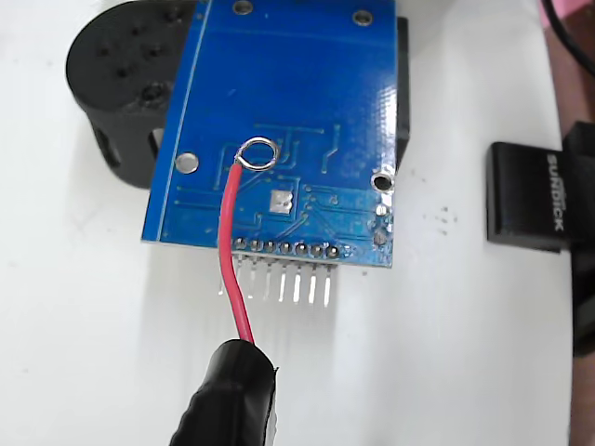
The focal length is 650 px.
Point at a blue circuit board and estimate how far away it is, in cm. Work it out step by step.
Location: (294, 73)
Edges: (167, 123), (395, 133)
Size in pixels = sqrt((395 - 167)^2 + (133 - 123)^2) = 228 px
Real size ≈ 8.7 cm
Depth = focal length * real size / size in pixels = 650 * 8.7 / 228 = 24.8 cm
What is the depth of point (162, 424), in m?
0.270
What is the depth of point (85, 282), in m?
0.295
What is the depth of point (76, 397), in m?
0.273
